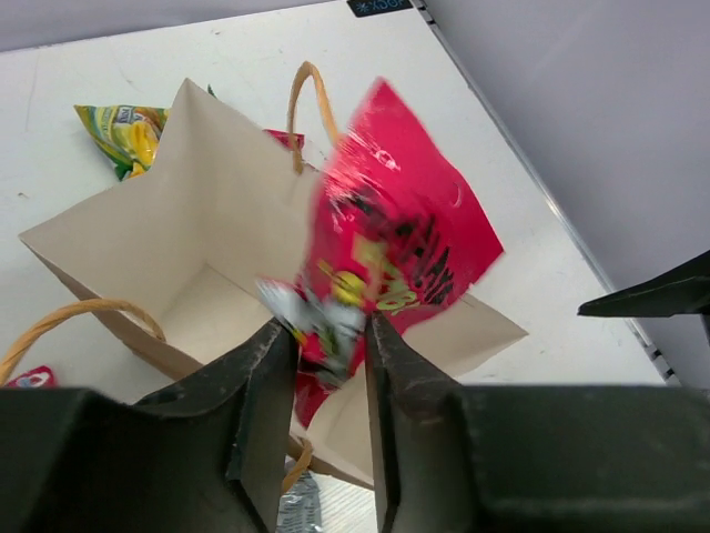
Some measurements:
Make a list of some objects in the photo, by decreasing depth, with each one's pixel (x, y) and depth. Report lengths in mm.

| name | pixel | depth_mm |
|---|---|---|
| red package | [282, 137] | 521 |
| green yellow snack bag | [129, 136] | 408 |
| red package | [41, 376] | 369 |
| red package | [397, 232] | 137 |

